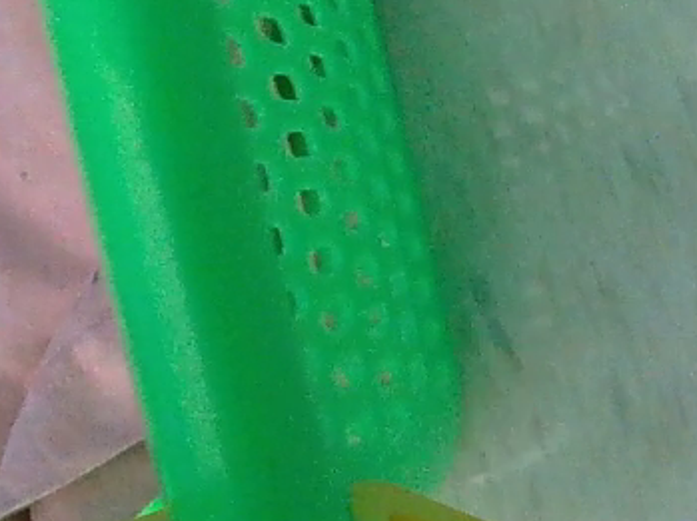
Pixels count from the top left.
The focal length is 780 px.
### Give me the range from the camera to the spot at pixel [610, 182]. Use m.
Measured from the camera, the spot at pixel [610, 182] is 0.136 m away.

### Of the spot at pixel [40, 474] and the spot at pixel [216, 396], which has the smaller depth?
The spot at pixel [40, 474] and the spot at pixel [216, 396] differ in depth, and the closer of them is the spot at pixel [216, 396].

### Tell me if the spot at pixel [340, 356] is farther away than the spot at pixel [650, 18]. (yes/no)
No

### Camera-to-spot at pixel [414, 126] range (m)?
Along the camera's viewing axis, the spot at pixel [414, 126] is 0.155 m out.

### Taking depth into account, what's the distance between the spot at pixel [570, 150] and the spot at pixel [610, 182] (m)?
The actual distance between the spot at pixel [570, 150] and the spot at pixel [610, 182] is close to 0.009 m.

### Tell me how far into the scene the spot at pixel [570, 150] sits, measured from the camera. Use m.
The spot at pixel [570, 150] is at a depth of 0.139 m.

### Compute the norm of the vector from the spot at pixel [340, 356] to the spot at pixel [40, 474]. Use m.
The spot at pixel [340, 356] and the spot at pixel [40, 474] are 0.087 m apart.

